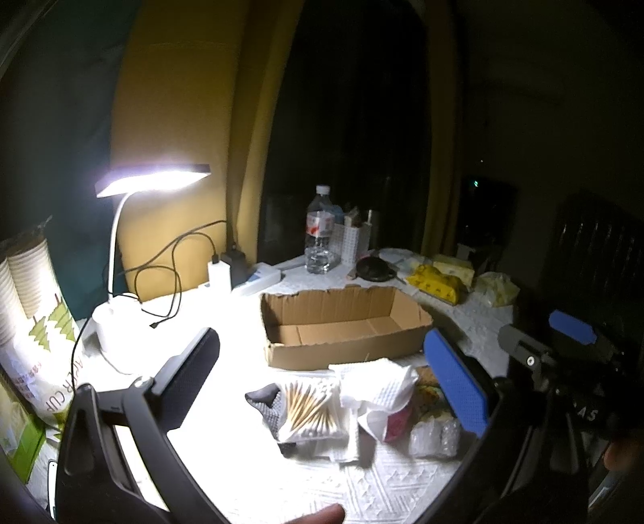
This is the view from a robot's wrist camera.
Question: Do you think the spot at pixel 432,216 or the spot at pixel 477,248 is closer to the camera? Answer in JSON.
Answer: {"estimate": "spot at pixel 432,216"}

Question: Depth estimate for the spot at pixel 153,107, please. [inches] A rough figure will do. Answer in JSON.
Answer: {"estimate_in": 10}

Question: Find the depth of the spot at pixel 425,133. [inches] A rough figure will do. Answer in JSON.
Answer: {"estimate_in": 36}

